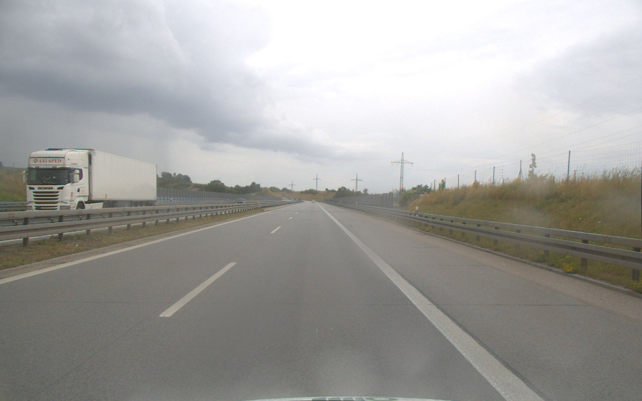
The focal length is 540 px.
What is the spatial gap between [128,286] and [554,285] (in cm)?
771

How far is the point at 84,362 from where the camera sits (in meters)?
5.04

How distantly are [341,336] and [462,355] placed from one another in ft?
4.51

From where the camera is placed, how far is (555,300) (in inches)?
332

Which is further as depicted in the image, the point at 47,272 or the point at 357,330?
the point at 47,272

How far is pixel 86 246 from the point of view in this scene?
15847mm

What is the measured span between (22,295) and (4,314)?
1.61 m

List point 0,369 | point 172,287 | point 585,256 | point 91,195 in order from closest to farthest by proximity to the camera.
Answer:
point 0,369, point 172,287, point 585,256, point 91,195

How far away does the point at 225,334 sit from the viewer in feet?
20.0

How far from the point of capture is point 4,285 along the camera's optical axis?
366 inches

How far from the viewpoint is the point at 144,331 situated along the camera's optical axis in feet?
20.2

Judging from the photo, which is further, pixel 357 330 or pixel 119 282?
pixel 119 282

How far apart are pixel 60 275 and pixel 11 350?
5.62 metres

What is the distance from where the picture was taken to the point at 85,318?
6.95 m

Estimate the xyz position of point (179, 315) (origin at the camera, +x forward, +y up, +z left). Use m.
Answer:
(7.16, -1.49, 1.94)

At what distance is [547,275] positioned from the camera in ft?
38.4

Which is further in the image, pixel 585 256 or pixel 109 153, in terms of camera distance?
pixel 109 153

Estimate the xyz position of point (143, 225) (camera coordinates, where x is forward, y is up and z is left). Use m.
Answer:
(24.14, -1.19, 8.15)

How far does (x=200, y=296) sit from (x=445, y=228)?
19986 mm

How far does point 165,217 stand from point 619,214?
1963 centimetres

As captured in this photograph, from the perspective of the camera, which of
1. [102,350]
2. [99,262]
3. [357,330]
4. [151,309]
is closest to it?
[102,350]

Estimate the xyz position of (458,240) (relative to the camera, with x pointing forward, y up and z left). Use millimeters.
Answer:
(21695, -1643, -5308)

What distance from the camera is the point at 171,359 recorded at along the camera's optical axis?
5.27 meters
